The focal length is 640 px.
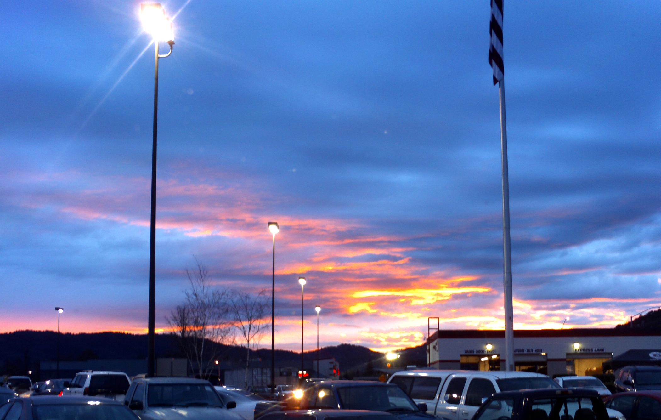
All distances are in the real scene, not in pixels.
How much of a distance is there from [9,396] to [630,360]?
38235 millimetres

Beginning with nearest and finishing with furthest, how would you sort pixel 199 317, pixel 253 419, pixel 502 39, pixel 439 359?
pixel 253 419 < pixel 502 39 < pixel 199 317 < pixel 439 359

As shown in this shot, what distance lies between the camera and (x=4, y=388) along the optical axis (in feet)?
47.9

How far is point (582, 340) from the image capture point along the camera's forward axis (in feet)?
178

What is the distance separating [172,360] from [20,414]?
23.3m

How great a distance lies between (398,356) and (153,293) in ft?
123

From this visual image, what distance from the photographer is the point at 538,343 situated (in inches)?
2146

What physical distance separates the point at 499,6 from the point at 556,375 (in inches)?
988

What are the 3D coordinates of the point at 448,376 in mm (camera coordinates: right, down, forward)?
(2695, 3796, 14617)

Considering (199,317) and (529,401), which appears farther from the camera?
(199,317)

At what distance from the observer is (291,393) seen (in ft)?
50.0

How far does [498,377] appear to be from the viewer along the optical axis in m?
13.5

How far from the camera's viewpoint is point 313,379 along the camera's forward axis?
2202 centimetres

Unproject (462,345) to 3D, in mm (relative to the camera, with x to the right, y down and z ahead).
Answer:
(11217, 11538, 54312)

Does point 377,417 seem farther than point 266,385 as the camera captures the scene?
No

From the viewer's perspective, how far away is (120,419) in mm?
9875

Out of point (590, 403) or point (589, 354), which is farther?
point (589, 354)

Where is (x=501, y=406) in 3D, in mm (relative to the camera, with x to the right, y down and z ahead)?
(2504, 2873, 9359)

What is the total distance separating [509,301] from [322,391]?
1078 cm

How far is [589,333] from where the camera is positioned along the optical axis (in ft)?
177

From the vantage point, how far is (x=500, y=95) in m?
23.1

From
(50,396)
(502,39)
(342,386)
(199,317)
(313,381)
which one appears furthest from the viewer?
(199,317)

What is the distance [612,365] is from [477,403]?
34.2 metres
